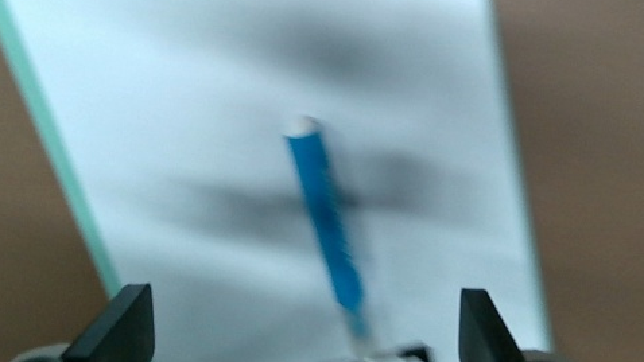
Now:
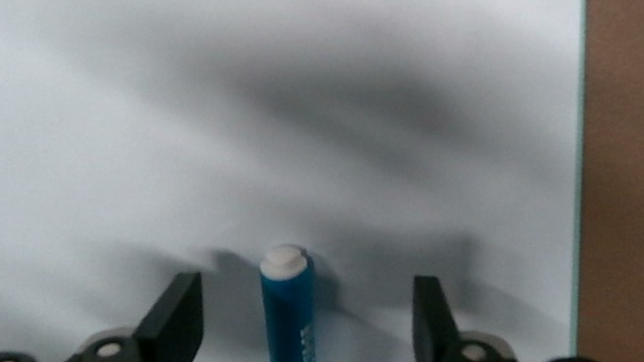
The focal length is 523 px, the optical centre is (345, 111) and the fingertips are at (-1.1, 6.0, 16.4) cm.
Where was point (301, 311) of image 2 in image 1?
[320, 157]
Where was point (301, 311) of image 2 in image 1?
[320, 157]
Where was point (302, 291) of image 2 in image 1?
[317, 143]
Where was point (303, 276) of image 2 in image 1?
[315, 133]
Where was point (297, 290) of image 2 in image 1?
[313, 142]
